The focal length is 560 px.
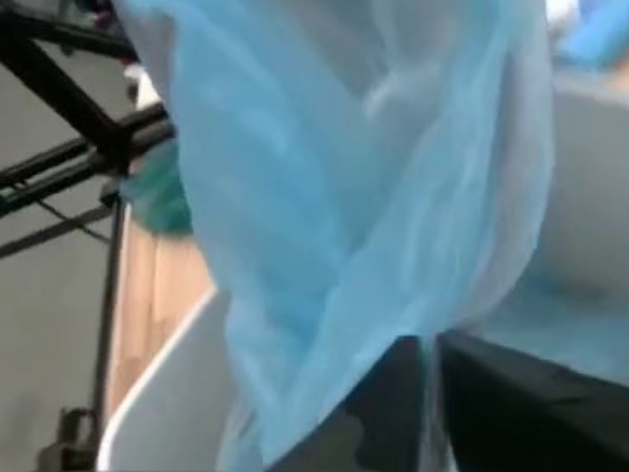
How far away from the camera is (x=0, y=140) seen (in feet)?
9.219

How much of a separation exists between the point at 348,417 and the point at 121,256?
682 mm

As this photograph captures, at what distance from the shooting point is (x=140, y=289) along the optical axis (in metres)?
0.665

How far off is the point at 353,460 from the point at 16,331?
225.5 centimetres

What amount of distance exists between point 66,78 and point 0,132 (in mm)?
2485

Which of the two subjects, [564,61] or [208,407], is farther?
[564,61]

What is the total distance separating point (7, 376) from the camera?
193.6 cm

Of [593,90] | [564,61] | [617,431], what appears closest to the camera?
[617,431]

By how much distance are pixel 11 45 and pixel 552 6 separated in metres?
0.593

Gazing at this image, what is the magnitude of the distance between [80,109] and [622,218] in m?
0.681

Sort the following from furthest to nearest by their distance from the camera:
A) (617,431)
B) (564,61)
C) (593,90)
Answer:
(564,61), (593,90), (617,431)

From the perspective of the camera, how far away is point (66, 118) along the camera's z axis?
2.430 feet

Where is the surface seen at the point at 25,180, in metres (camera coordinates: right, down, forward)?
(-0.422, -0.080, 0.872)

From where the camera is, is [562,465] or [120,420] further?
[120,420]

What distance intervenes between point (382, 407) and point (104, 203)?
769 mm

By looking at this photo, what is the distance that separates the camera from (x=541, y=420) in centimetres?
6.3

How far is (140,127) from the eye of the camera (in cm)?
81.6

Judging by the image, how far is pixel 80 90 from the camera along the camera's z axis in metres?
0.726

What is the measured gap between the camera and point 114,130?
0.785 metres

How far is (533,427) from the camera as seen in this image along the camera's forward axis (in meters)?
0.066

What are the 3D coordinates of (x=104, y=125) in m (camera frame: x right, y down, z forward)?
(-0.271, -0.143, 0.767)

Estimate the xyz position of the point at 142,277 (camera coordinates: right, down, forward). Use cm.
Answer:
(-19.8, 4.9, 67.4)
